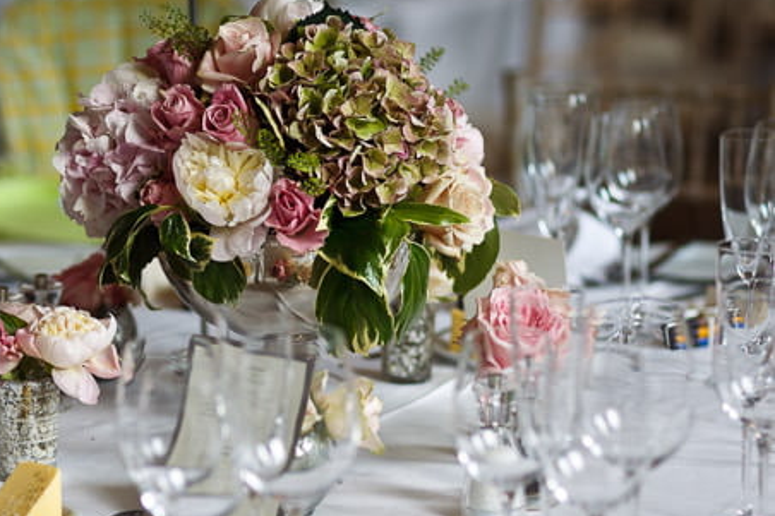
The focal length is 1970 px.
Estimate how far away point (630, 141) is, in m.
2.129
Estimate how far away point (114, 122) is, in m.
1.583
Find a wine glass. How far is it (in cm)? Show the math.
Position in the image: (633, 168)
Endpoints: (624, 292), (642, 100)
Apparent span = √((642 − 624)² + (292 − 100)²) = 193 px
Physical span ≈ 20.9 cm
Distance from the camera = focal length × physical span / apparent span = 1970 × 20.9 / 193 = 213.3 cm
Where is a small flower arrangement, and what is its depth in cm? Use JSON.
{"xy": [57, 347], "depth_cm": 158.6}
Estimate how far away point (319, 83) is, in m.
1.534
